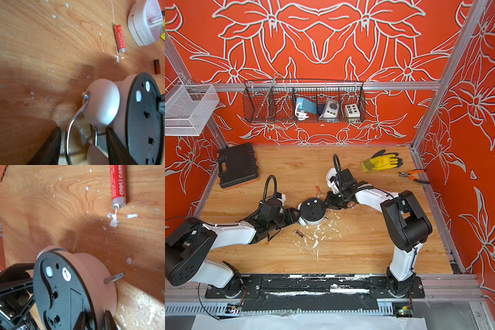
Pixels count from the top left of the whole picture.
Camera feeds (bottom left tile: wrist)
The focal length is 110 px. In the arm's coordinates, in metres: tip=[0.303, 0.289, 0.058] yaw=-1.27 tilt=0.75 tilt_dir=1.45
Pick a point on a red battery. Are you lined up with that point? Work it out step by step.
Red battery: at (118, 186)
Where the gripper would land if lowered straight down: (105, 308)
Gap right in the image ≈ 0.001 m
Gap up in the image ≈ 0.110 m
Image right, in the arm's axes = (cos(yaw), sin(yaw)) = (cos(-1.27), sin(-1.27)) = (0.296, -0.955)
Image up, in the arm's axes = (-sin(yaw), cos(yaw)) = (0.955, 0.296)
Move = gap right × image right + gap up × image up = 0.001 × (0.296, -0.955) + 0.110 × (0.955, 0.296) = (0.105, 0.032) m
Goal = tip + move = (0.303, 0.289) + (0.105, 0.032) = (0.408, 0.321) m
Distance to move = √(0.105² + 0.032²) = 0.110 m
Lined up (within 0.02 m)? 0.110 ≥ 0.02, so no
